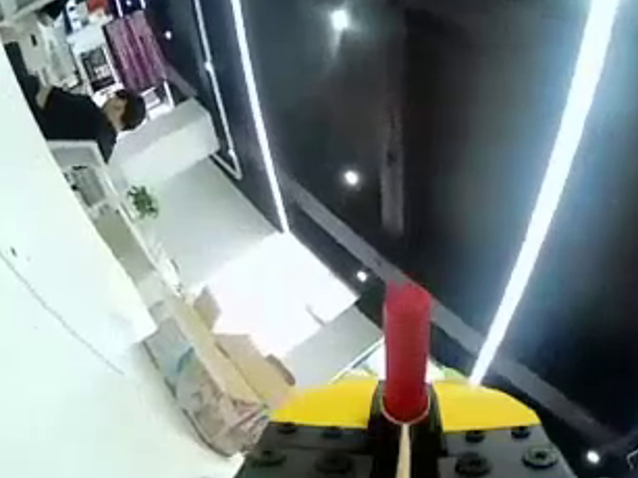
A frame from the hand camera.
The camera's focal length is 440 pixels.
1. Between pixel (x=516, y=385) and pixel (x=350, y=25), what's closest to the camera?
Pixel (x=350, y=25)
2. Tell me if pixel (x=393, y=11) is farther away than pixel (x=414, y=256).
No
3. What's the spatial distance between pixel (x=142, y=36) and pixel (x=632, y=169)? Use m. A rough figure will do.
~3.3 metres
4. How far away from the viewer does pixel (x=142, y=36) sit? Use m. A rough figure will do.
~2.7 metres
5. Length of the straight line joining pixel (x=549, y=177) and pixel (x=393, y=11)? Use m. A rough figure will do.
~1.5 metres
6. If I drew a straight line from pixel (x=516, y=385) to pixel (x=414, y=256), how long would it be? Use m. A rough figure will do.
~1.8 metres
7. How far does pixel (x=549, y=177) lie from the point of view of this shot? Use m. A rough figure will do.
~2.0 metres
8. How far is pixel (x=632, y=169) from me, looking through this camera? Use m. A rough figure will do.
~1.9 metres
